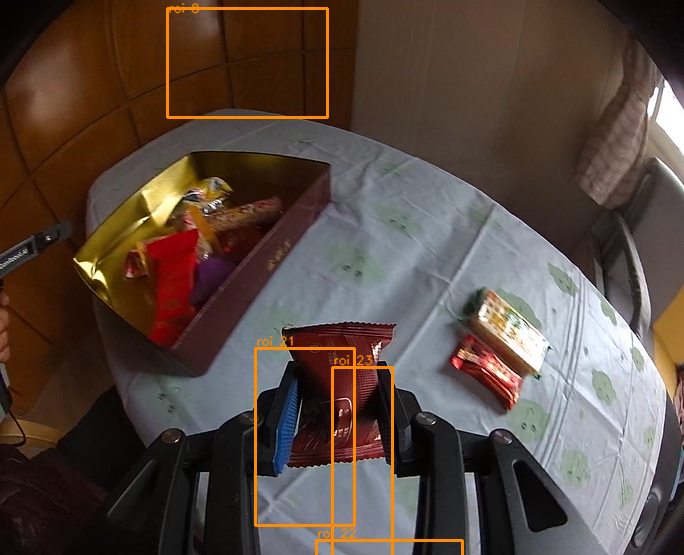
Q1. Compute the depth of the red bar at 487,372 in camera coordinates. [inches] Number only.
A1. 7.5

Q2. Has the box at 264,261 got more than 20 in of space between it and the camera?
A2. nope

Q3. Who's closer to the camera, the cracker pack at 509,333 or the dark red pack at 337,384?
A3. dark red pack

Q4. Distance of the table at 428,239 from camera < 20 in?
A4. yep

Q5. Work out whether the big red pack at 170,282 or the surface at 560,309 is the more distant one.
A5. surface at 560,309

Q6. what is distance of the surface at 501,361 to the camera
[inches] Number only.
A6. 7.7

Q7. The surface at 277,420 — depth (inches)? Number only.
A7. 3.1

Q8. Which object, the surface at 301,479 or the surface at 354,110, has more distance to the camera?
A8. surface at 354,110

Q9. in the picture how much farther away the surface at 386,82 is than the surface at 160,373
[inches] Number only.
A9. 32.0

